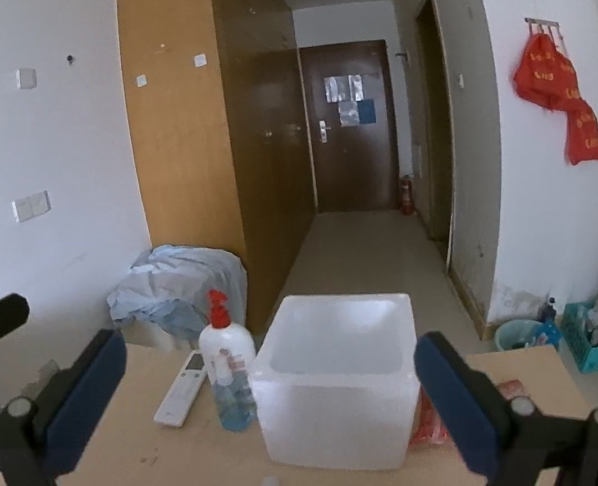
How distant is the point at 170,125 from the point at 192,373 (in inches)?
56.51

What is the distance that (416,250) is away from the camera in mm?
2870

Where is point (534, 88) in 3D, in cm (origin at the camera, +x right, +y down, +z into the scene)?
(99.4, -62.1, 107.6)

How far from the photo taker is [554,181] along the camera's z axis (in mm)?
1271

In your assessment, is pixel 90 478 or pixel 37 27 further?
pixel 37 27

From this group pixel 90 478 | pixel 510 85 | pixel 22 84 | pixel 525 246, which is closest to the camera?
pixel 90 478

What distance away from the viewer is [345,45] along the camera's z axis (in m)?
3.484

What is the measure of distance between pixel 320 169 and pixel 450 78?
230.8 centimetres

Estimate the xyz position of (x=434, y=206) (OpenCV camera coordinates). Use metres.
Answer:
(1.197, -0.313, 2.867)

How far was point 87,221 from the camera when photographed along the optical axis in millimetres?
1376

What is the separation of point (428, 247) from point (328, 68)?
230.0 centimetres

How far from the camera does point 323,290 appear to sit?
7.934 ft

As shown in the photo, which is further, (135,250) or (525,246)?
(135,250)

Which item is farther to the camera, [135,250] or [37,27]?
[135,250]

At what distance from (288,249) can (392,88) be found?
2318 millimetres

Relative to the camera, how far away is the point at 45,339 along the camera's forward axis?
1085 mm

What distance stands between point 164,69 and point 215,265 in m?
1.051

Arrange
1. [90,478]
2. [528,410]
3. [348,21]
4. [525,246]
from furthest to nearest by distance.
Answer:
[348,21], [525,246], [90,478], [528,410]

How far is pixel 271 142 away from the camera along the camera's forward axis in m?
2.352

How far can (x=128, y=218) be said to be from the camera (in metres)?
1.677

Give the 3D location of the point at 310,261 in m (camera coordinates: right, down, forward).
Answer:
(0.100, 0.155, 2.898)

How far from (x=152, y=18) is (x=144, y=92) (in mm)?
420

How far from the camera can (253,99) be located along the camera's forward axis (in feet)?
6.494
